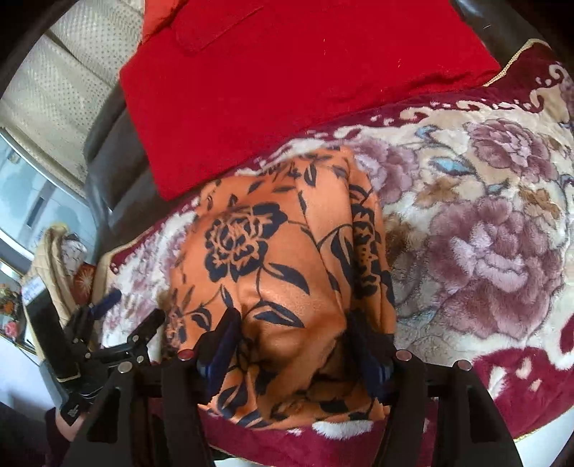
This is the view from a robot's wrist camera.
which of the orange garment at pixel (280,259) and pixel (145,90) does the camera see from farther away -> pixel (145,90)
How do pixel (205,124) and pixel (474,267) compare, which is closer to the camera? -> pixel (474,267)
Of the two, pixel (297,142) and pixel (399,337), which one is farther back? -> pixel (297,142)
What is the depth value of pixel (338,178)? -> 15.7 cm
